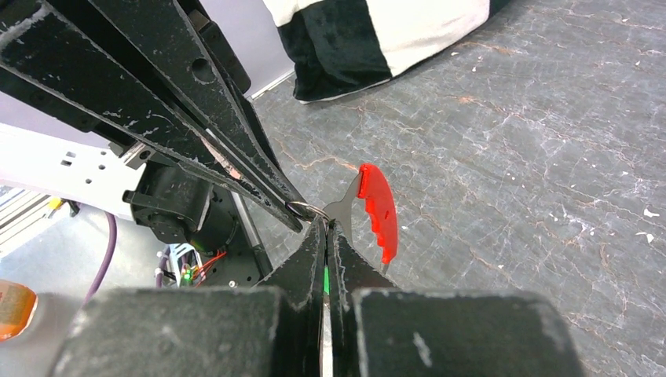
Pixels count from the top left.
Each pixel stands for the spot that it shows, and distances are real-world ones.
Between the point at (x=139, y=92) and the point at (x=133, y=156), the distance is 0.070 meters.
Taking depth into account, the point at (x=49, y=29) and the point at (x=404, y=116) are 0.424 meters apart.
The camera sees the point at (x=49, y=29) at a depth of 0.092 meters.
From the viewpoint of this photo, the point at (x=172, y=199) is 0.350 meters away.
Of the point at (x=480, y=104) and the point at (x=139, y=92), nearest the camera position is the point at (x=139, y=92).
